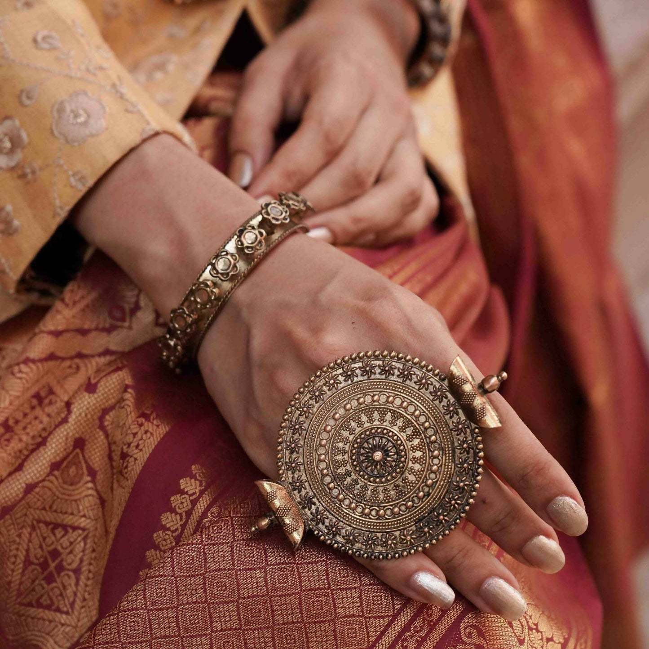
Tell me how far into the scene the surface at (x=227, y=296) sits, measured from the camera. 30.7 cm from the camera.
Is the surface at (x=487, y=344) in front of the floral motif bangle seen at (x=227, y=275), as seen from the camera? Answer yes or no. no
The oversized chakra ring seen at (x=380, y=454) closer than 20 cm to the lens? Answer yes or no. no
Say the depth of the surface at (x=558, y=507). Roughly 27.2 cm.
The surface at (x=167, y=469) — depth? 30.2 cm, roughly.
Length of the straight line joining the oversized chakra ring seen at (x=380, y=454) and the floral motif bangle seen at (x=227, y=275)? They're about 7.5 cm apart.
